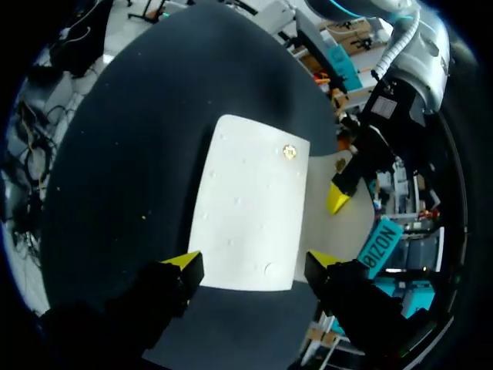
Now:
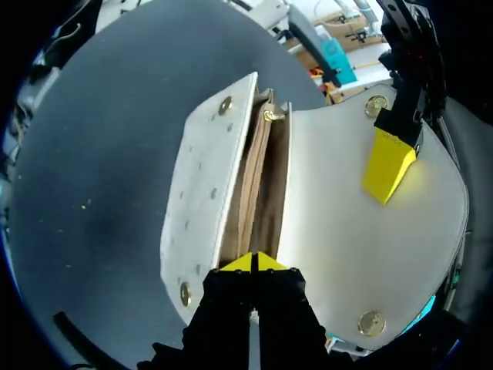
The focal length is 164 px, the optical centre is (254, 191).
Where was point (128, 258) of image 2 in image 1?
hidden
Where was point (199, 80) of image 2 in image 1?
[235, 102]
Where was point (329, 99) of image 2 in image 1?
[334, 102]
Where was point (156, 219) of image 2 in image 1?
hidden
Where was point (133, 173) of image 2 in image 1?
[191, 186]
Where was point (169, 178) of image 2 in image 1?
hidden
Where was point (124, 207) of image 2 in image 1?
[183, 216]
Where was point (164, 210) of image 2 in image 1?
hidden
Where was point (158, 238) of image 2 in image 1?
hidden
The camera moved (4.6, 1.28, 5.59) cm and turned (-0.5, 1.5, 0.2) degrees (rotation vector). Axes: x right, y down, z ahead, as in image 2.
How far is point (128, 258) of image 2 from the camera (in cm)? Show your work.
Match in image 1: hidden, so can't triangulate
Depth: about 13.0 cm
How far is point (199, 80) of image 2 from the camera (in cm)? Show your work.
Match in image 1: (235, 102)
Lens distortion: too large to triangulate
Depth: about 20.1 cm
